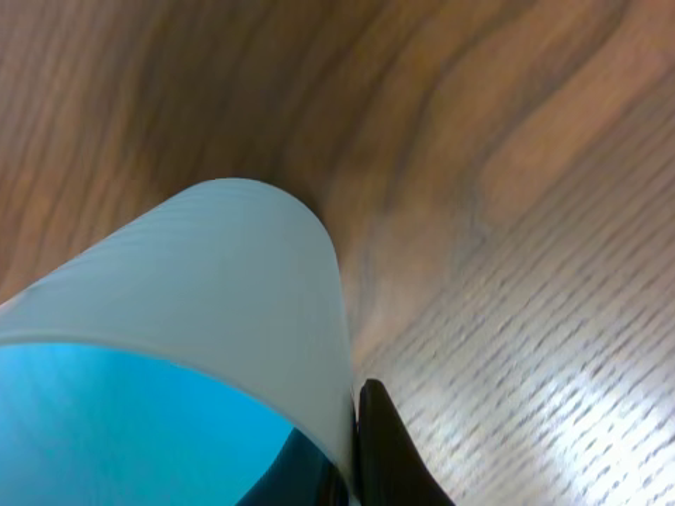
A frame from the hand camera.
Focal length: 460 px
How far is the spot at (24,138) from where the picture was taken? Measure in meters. 0.160
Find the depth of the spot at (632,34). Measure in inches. 4.5
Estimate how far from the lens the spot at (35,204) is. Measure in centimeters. 16.6
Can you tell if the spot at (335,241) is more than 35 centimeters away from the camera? No
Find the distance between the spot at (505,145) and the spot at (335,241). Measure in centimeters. 5.8
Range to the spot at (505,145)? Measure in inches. 5.0
